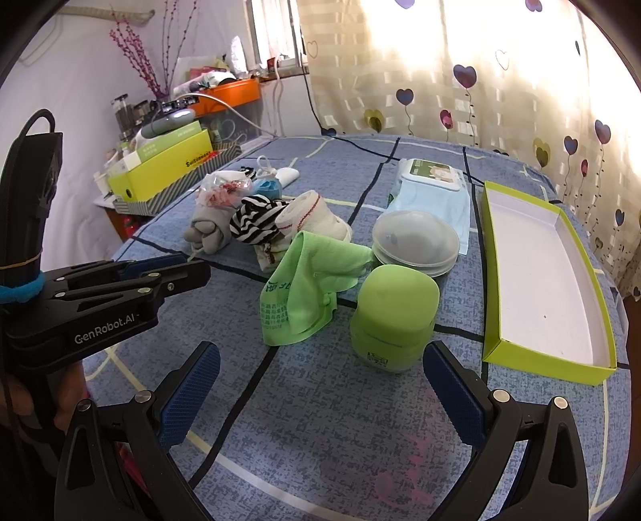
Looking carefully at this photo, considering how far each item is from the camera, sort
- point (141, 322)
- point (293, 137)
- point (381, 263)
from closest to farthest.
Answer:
point (141, 322), point (381, 263), point (293, 137)

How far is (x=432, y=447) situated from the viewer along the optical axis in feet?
0.380

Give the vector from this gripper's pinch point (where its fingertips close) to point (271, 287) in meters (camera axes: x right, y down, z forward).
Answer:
(-0.034, -0.027, 0.035)

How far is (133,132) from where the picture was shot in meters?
0.666

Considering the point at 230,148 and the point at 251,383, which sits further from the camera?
the point at 230,148

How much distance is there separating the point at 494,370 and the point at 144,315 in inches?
9.09

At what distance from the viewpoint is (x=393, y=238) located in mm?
176

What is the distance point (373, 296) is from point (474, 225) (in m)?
0.228

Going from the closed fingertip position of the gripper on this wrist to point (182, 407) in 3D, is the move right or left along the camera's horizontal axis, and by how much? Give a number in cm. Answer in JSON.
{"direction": "left", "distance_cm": 4.8}

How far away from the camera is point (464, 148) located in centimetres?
46.6

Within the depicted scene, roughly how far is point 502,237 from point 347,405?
27.3 centimetres

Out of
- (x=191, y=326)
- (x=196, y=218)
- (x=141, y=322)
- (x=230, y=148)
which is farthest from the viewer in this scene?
(x=230, y=148)

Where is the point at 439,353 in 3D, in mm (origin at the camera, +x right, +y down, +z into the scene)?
(50, 34, 91)

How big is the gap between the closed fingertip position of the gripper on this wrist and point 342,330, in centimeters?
6.5

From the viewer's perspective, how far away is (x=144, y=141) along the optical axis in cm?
46.3

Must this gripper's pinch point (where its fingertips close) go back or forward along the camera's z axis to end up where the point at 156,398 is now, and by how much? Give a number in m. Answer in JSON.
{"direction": "back", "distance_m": 0.069}

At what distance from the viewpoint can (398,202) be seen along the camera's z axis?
224 mm

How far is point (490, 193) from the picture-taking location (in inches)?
11.69

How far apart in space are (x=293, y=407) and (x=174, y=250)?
0.873ft

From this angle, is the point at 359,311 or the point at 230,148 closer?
the point at 359,311

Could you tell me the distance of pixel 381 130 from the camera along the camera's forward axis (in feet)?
1.834

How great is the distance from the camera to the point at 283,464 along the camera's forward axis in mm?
119

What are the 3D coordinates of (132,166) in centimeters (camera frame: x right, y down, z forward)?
(-40.8, -23.0, 38.2)

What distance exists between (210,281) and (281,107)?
68.7 cm

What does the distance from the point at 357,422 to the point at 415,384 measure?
0.048 m

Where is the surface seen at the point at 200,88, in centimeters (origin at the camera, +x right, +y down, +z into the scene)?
(-35.1, -54.0, 50.9)

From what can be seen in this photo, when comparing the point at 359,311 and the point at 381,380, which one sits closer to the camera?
the point at 359,311
